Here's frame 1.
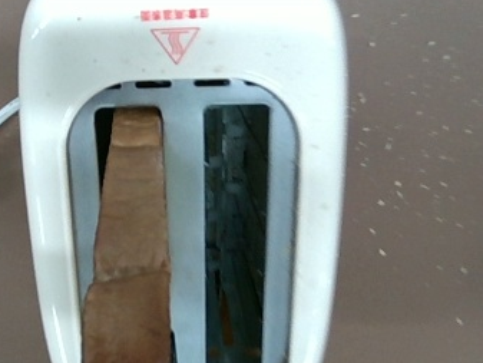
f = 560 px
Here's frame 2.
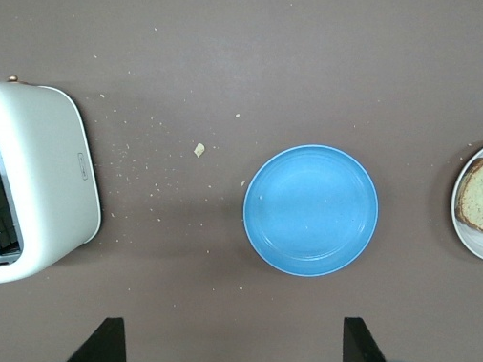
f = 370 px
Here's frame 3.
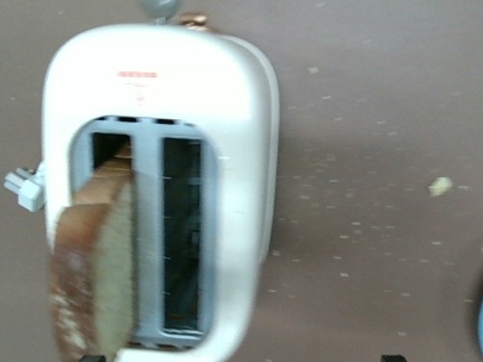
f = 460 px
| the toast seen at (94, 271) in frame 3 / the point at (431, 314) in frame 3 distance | 0.35 metres |
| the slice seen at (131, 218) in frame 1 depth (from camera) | 0.16 metres |
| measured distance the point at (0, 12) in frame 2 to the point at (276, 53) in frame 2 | 0.39 metres |
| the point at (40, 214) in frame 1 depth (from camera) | 0.22 metres |
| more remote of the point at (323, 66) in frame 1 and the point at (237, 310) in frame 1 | the point at (237, 310) in frame 1 |
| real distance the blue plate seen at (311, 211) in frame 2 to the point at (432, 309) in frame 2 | 0.26 metres |
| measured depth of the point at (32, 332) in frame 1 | 0.42 metres |
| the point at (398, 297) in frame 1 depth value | 0.44 metres |
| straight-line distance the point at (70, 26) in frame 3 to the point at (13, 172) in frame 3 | 0.14 metres |
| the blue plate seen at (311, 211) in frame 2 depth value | 0.56 metres |
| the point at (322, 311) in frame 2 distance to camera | 0.59 metres |
